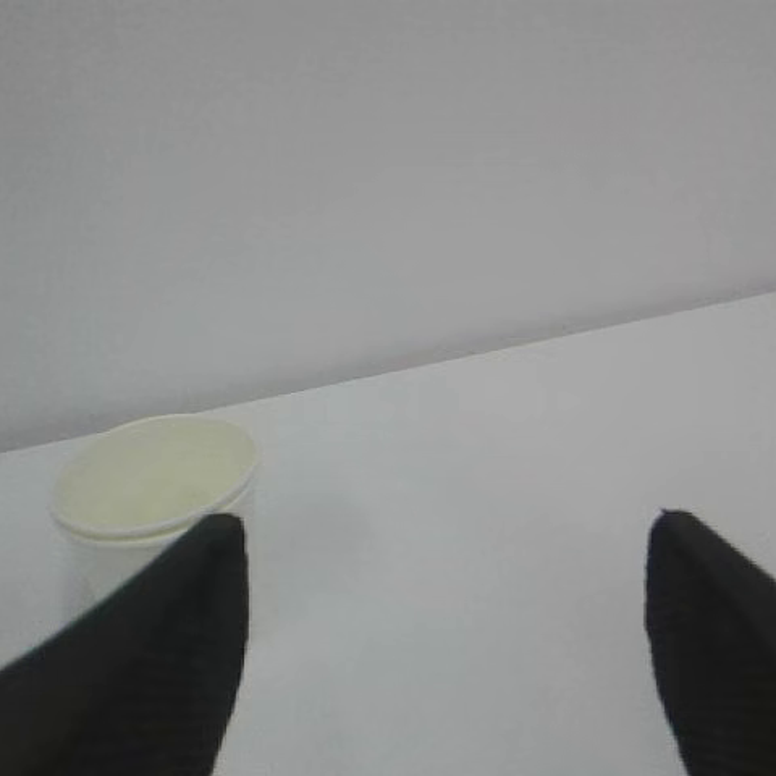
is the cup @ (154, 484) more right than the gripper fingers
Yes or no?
No
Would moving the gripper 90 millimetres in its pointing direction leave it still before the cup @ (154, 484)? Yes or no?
Yes
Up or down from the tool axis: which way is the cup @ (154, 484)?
Down
